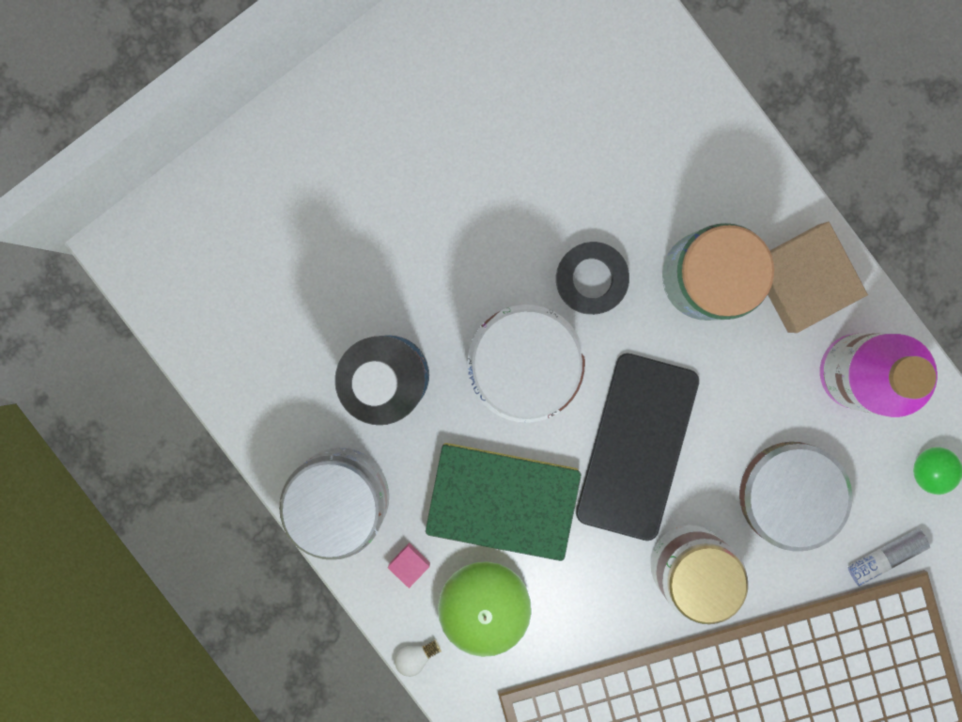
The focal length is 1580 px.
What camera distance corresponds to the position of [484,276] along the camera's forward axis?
1272 millimetres

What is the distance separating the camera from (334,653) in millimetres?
1996

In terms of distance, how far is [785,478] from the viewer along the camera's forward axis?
4.072ft

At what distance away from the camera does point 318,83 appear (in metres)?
1.268

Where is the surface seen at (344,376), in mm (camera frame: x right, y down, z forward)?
(-97, 11, 1119)

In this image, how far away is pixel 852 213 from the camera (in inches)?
78.25

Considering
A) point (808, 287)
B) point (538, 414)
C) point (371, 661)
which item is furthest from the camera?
point (371, 661)

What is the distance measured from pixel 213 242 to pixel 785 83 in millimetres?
964

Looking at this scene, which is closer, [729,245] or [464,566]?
[729,245]

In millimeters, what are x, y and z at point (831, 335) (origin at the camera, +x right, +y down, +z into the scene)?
(283, -21, 1274)

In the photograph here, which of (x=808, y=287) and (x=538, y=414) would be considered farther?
(x=808, y=287)

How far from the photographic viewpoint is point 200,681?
1889 millimetres

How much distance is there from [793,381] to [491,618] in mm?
310

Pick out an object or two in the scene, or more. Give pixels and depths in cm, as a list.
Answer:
- jar [718,273]: 115.3 cm
- box [813,278]: 123.3 cm

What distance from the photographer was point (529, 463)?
1249 millimetres

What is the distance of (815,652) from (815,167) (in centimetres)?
88.0

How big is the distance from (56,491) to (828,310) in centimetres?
103.8

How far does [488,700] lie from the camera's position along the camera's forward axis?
50.35 inches
